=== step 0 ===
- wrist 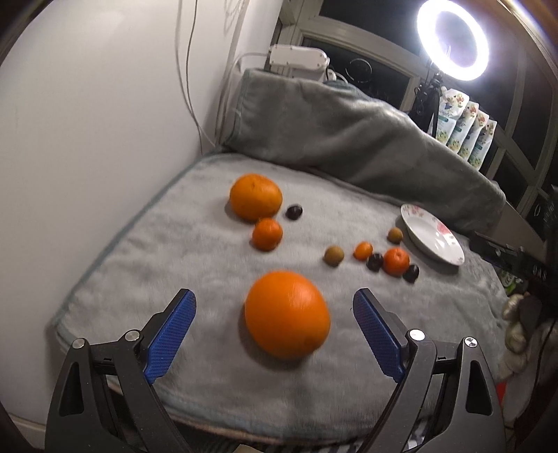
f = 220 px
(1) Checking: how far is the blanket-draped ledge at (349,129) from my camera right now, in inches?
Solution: Looks like 15.0 inches.
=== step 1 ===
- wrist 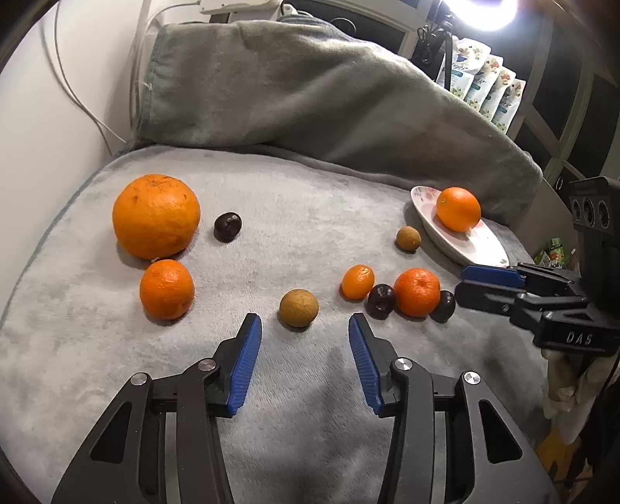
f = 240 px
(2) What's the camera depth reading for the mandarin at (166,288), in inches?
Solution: 4.6 inches from the camera.
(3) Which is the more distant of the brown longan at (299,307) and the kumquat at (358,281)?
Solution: That's the kumquat.
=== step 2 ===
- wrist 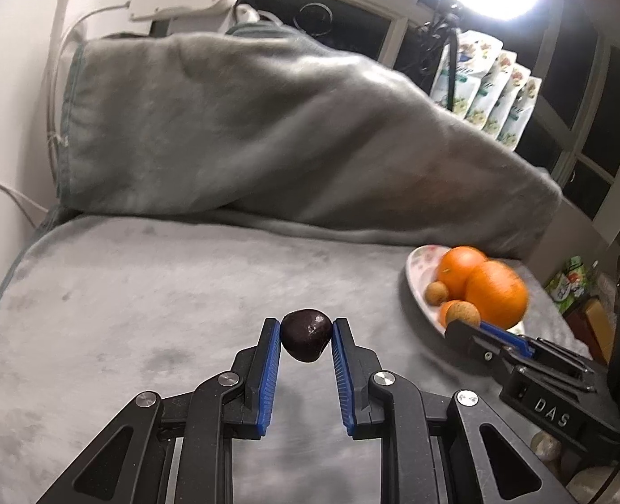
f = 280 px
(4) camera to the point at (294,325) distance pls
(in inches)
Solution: About 4.5 inches from the camera.
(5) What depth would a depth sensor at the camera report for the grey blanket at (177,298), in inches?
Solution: The grey blanket at (177,298) sits about 8.2 inches away.
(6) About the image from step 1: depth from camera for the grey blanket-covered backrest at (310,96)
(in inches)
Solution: Somewhere near 10.1 inches.
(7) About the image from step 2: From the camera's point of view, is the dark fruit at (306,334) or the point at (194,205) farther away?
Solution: That's the point at (194,205).
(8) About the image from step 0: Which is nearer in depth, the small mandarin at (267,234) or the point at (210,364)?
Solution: The closer one is the point at (210,364).
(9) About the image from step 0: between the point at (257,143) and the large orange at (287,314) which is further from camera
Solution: My answer is the point at (257,143).
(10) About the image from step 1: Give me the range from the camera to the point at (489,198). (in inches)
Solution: I'd estimate 15.6 inches.
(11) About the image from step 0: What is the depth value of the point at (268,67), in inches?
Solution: The point at (268,67) sits about 15.3 inches away.
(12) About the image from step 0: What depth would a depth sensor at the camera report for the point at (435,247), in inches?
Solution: The point at (435,247) sits about 14.0 inches away.
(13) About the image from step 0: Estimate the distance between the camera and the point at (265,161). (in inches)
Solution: About 17.9 inches from the camera.
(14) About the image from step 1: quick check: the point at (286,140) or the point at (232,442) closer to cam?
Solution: It's the point at (232,442).
